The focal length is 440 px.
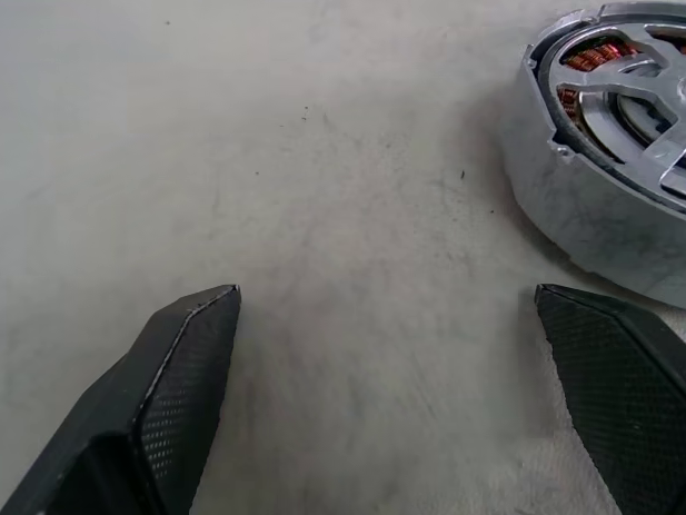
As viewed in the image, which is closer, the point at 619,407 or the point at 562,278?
the point at 619,407

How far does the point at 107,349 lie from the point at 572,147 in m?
0.10

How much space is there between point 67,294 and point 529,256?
106 mm

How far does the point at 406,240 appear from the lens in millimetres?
105

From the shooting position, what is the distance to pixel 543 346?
3.54 inches

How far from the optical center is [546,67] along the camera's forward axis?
0.350 feet

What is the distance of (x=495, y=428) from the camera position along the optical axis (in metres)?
0.08

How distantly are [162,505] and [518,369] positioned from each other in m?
0.07

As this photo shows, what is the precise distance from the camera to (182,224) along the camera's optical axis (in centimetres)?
10.8

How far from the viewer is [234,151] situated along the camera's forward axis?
121 millimetres

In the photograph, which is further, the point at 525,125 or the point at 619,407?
the point at 525,125

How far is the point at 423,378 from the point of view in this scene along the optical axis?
87mm

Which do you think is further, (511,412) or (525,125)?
(525,125)

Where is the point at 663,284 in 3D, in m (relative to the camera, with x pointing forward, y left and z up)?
(0.088, -0.065, -0.005)

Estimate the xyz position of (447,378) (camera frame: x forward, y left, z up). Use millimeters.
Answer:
(87, -21, -24)

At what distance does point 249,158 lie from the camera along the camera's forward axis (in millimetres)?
120

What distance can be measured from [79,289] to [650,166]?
12.3cm

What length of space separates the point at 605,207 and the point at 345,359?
0.06 metres

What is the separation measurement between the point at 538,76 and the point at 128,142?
111mm

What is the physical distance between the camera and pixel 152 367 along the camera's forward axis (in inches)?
2.52

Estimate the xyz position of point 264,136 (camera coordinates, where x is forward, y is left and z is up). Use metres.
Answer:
(0.125, 0.022, 0.035)
